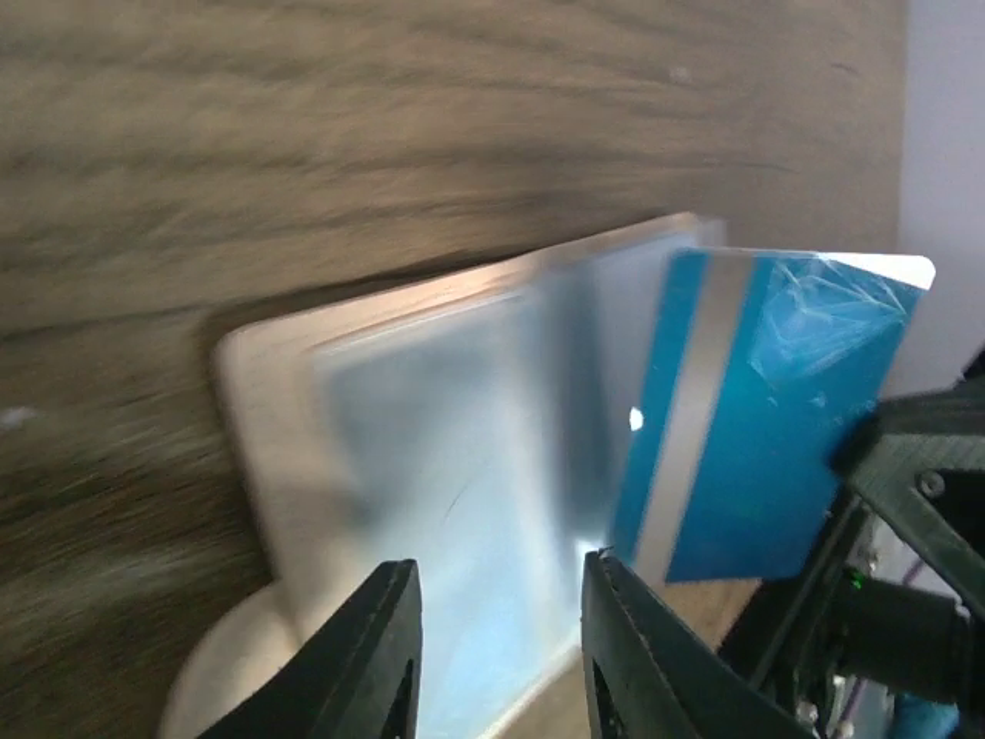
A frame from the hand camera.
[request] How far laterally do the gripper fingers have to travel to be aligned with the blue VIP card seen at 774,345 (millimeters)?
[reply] It's 57 millimeters to the right.
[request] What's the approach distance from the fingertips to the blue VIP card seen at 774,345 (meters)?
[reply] The blue VIP card seen at 774,345: 0.045 meters.
